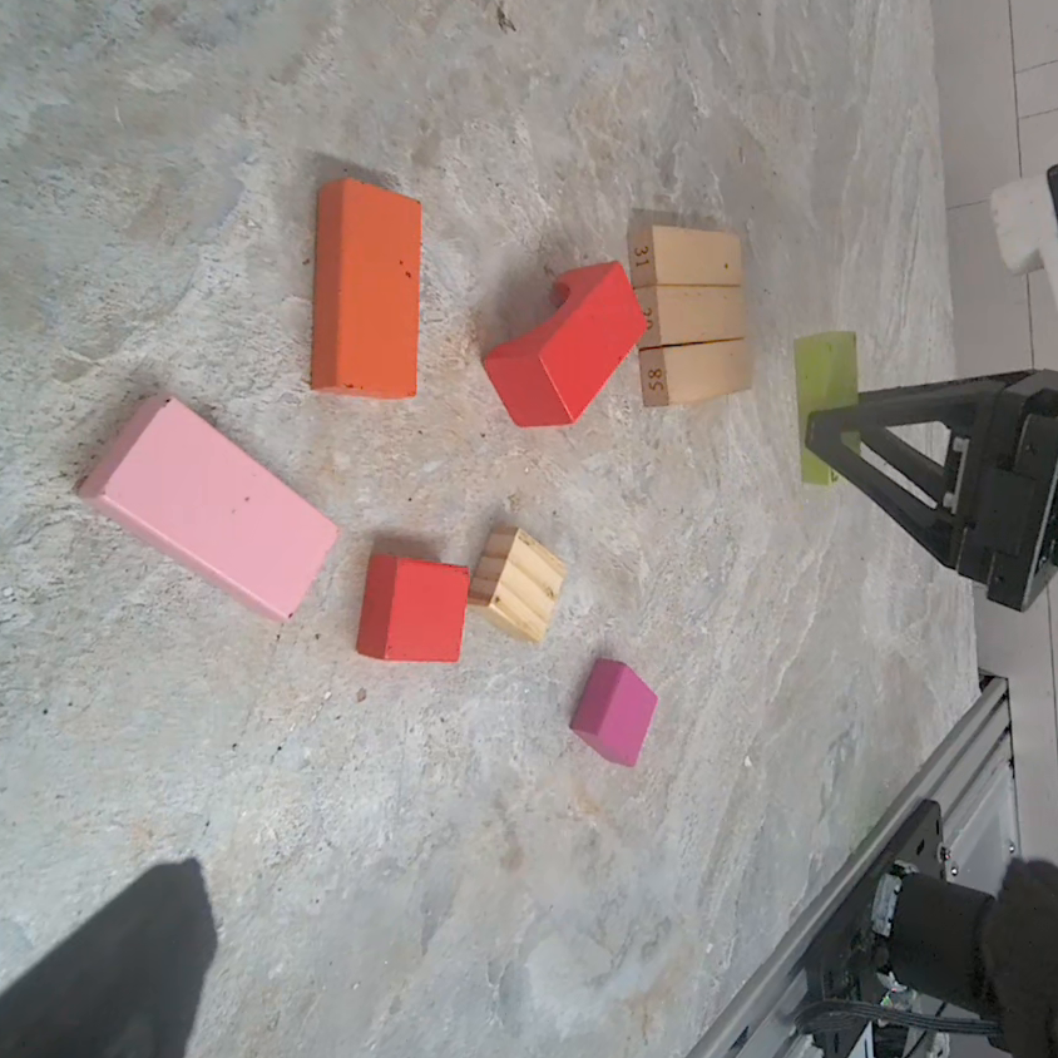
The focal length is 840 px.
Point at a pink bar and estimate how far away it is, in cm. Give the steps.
Position in the image: (187, 492)
Edge pixels: (115, 439), (313, 580)
Size in pixels = √((313 − 115)² + (580 − 439)²) = 243 px
Actual size ≈ 6.2 cm
Distance = focal length × actual size / size in pixels = 840 × 6.2 / 243 = 21.4 cm
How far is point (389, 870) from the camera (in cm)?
27.3
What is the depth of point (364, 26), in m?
0.277
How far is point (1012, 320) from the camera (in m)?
0.750
